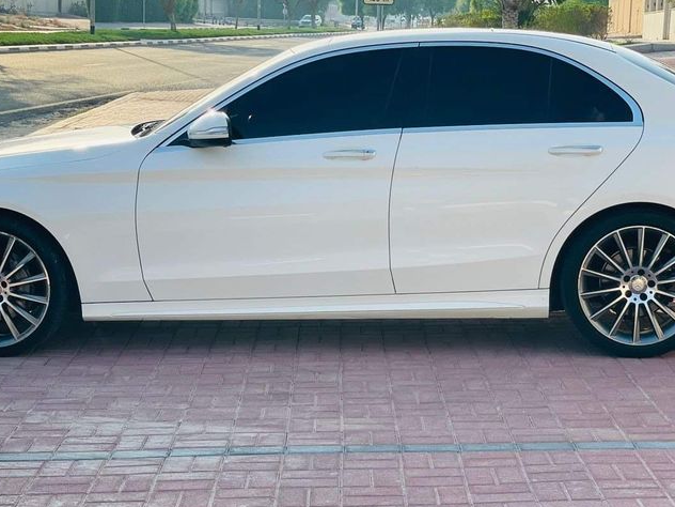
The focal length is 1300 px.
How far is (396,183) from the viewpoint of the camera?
6.36 meters

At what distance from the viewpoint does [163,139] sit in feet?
21.3

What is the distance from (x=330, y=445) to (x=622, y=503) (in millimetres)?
1216

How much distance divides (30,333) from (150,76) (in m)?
24.7

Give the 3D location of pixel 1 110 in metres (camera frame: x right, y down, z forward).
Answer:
(-5.31, -2.26, 20.67)

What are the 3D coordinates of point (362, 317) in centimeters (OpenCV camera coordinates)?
(12, 31, 641)

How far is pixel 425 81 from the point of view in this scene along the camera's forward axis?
6.54 m

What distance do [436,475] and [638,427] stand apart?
3.47 ft

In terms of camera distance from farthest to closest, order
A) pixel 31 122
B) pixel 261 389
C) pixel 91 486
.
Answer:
pixel 31 122 → pixel 261 389 → pixel 91 486

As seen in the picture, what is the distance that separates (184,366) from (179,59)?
33890mm

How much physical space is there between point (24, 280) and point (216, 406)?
4.68 ft

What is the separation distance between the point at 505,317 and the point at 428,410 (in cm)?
98

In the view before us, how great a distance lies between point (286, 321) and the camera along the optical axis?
7264mm

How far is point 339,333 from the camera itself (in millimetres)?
7069

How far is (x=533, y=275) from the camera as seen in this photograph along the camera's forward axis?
6392mm

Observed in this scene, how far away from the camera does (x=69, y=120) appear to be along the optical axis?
19.2m

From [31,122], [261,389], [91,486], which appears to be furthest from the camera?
[31,122]

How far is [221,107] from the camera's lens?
257 inches

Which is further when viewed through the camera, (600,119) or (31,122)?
(31,122)

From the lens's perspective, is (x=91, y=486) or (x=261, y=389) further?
(x=261, y=389)

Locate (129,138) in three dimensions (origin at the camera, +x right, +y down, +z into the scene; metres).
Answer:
(-1.07, -0.59, 6.68)

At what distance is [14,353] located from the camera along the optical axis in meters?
6.54

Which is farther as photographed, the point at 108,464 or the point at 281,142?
the point at 281,142
